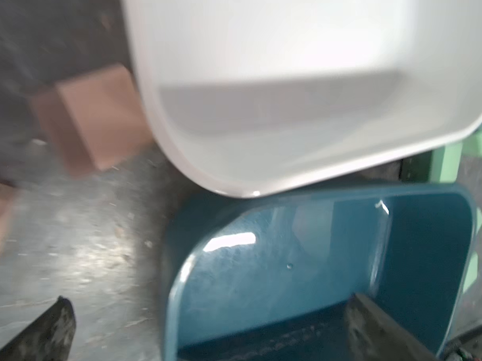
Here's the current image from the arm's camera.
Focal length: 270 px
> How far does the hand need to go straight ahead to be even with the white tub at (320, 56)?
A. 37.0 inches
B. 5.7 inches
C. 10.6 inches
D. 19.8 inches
B
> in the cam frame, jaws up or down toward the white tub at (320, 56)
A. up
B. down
A
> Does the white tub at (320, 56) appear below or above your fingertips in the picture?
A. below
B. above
B
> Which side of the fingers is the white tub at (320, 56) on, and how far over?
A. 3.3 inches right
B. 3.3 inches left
A
